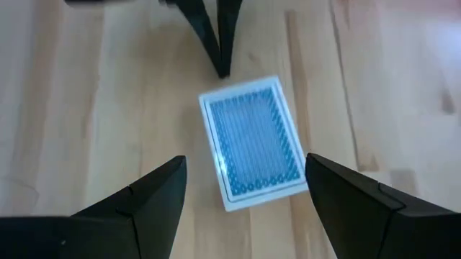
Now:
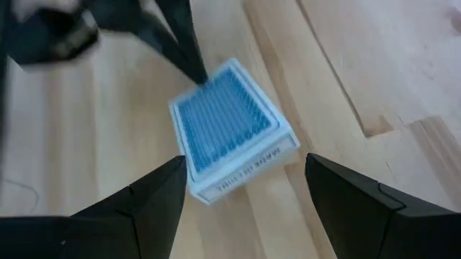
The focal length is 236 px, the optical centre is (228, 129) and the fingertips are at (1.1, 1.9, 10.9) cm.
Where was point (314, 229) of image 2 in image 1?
[298, 234]
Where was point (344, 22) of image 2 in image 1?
[368, 66]
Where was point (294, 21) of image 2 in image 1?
[328, 49]
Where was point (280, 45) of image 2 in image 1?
[310, 69]
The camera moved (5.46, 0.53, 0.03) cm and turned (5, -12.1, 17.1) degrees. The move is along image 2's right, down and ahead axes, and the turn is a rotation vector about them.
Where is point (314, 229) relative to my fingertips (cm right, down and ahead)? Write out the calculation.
Match in image 1: (298, 234)
Lens distortion: small
With the camera's turn undone = (298, 234) rotated by (-5, 12.1, -17.1) degrees = (398, 235)
Parallax in x = 398 - 314 = 84 px
Pixels from centre = 398 - 228 = 170 px
Depth = (focal length * move right - pixels from centre * move ahead) / parallax = (236 * 5.46 - 170 * 0.03) / 84 = (1288.56 - 5.1) / 84 = 1283.46 / 84 = 15.3 cm
Right of the camera = (x - centre x) * depth / focal length = (314 - 228) * 15.3 / 236 = 5.6 cm
Down from the camera = (y - centre y) * depth / focal length = (229 - 129) * 15.3 / 236 = 6.5 cm
Offset = (right, down, depth) - fingertips = (5.6, 6.5, 15.3) - (1.1, 1.9, 10.9) = (4.5, 4.6, 4.4) cm
Between the fingers? no
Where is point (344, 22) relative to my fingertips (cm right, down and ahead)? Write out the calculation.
Match in image 1: (368, 66)
Lens distortion: small
With the camera's turn undone = (368, 66) rotated by (-5, 12.1, -17.1) degrees = (413, 29)
Parallax in x = 413 - 344 = 69 px
Pixels from centre = 413 - 228 = 185 px
Depth = (focal length * move right - pixels from centre * move ahead) / parallax = (236 * 5.46 - 185 * 0.03) / 69 = (1288.56 - 5.55) / 69 = 1283.01 / 69 = 18.6 cm
Right of the camera: about 9.3 cm
Down from the camera: about -8.5 cm
Offset = (right, down, depth) - fingertips = (9.3, -8.5, 18.6) - (1.1, 1.9, 10.9) = (8.2, -10.4, 7.7) cm
Between the fingers? no
